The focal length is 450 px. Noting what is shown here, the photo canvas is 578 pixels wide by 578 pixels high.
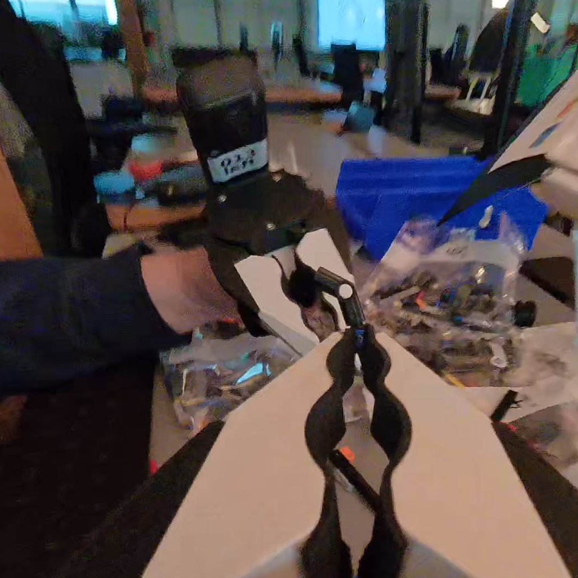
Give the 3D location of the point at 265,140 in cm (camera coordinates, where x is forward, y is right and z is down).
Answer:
(31.1, -1.0, -8.8)

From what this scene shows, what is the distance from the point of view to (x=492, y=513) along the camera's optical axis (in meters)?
0.064

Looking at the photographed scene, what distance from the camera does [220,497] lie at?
0.074 metres

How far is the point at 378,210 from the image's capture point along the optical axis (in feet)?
2.080

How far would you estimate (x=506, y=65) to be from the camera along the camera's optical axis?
108.6cm

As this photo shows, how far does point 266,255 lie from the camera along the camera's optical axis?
32.3 cm

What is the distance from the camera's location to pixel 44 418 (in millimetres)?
376

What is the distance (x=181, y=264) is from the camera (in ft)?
1.287

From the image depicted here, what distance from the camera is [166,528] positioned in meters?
0.069

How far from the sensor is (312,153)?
1223mm
